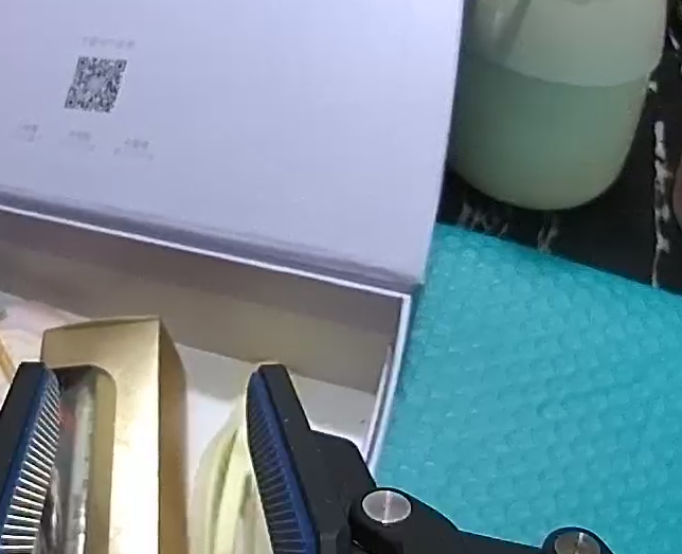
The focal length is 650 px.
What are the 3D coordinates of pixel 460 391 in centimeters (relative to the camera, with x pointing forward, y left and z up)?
(21.6, -4.1, -3.8)

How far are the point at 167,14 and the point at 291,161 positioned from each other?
67 mm

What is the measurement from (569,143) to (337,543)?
0.20m

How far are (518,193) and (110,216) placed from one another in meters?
0.17

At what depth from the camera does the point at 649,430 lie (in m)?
0.21

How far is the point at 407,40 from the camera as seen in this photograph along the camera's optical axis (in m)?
0.18

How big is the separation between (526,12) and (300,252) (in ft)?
0.38

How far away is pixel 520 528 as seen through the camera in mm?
189

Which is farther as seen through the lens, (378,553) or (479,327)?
(479,327)

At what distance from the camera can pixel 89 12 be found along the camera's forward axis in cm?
19.6

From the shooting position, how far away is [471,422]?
8.27 inches

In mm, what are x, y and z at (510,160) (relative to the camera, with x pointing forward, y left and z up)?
(252, -69, 44)

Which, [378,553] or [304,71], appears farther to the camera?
[304,71]

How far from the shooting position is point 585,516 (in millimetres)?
190

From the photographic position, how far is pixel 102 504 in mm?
145

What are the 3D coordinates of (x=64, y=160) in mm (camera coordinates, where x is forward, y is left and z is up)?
(189, 86, 37)

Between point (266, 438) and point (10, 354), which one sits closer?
point (266, 438)

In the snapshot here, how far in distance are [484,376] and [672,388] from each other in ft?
0.24

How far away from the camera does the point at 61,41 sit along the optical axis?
196 millimetres

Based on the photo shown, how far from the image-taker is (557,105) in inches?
8.93

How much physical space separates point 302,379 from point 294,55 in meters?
0.10

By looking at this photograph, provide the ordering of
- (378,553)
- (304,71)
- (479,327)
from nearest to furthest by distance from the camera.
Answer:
1. (378,553)
2. (304,71)
3. (479,327)

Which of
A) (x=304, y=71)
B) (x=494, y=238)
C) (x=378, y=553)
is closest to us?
(x=378, y=553)
